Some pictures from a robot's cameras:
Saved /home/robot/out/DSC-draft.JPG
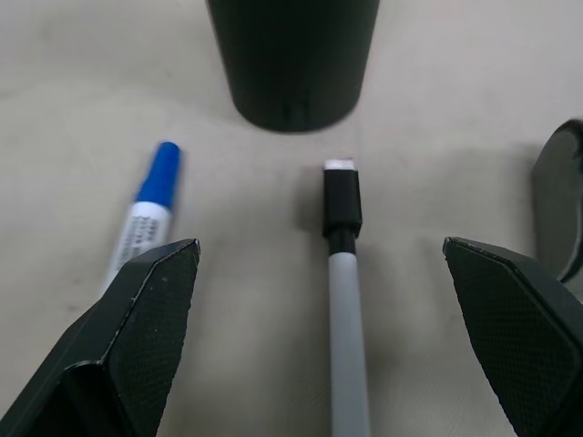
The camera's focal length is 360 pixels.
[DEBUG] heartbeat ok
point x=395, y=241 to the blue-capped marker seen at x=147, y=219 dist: 8.4 centimetres
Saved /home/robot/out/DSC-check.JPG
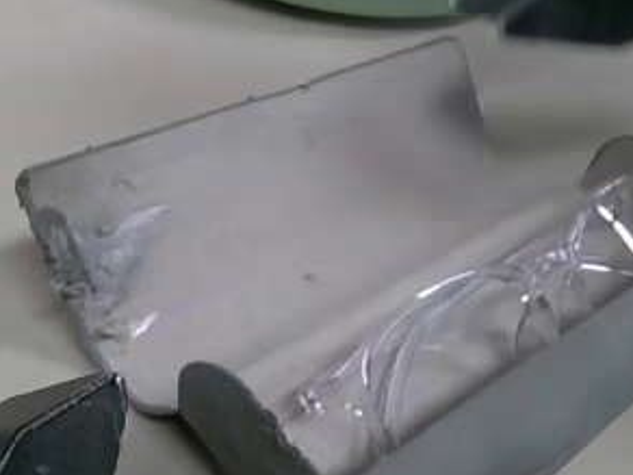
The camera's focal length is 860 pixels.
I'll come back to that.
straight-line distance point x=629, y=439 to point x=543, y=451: 4.4 centimetres
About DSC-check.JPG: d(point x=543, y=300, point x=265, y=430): 9.5 centimetres
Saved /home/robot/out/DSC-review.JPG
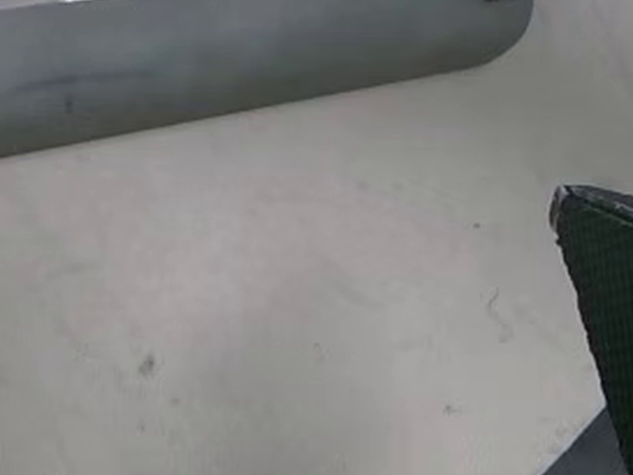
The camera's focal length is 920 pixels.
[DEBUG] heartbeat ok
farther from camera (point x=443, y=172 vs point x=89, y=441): point x=443, y=172
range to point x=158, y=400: 16.1 centimetres
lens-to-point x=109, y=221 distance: 18.3 centimetres
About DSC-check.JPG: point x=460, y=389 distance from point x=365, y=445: 3.1 centimetres
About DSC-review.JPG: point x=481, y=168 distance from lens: 22.0 centimetres
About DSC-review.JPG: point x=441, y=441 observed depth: 17.1 centimetres
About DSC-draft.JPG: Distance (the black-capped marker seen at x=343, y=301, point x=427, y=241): 3.8 centimetres
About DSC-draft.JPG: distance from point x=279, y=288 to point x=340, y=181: 4.2 centimetres
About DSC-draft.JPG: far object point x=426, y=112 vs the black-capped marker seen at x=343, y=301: point x=426, y=112
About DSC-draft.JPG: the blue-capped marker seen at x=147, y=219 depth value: 12.0 centimetres
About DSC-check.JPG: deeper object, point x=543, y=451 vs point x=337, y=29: point x=337, y=29
